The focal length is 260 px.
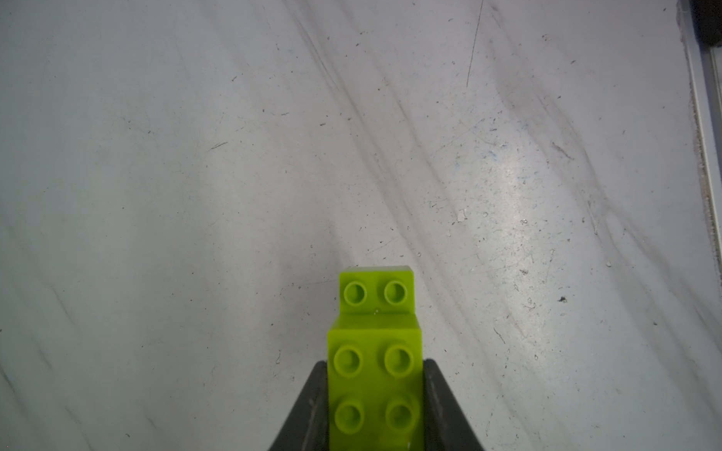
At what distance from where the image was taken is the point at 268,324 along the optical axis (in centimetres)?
19.9

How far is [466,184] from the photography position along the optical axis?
191 mm

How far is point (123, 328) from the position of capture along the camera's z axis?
0.21 m

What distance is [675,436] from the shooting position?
178mm

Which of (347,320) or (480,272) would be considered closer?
(347,320)

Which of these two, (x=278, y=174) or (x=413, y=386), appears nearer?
(x=413, y=386)

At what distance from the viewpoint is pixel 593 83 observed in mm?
186

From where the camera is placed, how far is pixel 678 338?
0.587ft

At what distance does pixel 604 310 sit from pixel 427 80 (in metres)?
0.21

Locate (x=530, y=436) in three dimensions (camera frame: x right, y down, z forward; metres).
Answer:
(0.125, 0.146, 0.185)

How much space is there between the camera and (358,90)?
19.7 centimetres

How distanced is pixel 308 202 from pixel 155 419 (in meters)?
0.19

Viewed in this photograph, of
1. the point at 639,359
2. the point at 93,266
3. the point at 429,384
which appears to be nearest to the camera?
the point at 429,384

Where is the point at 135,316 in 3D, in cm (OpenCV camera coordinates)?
(-17.0, 6.5, 20.6)

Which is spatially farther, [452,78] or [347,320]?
[452,78]

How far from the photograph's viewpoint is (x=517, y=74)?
190 millimetres

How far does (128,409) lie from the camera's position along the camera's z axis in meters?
0.20

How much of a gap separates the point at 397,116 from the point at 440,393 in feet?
0.56

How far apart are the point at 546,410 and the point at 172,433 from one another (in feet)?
0.91

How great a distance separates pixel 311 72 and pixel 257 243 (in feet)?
0.42

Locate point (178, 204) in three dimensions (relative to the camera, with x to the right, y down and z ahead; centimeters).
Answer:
(-13.8, -1.5, 20.5)

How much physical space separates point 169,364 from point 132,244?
9.0 centimetres

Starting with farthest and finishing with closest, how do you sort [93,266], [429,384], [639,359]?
1. [93,266]
2. [639,359]
3. [429,384]
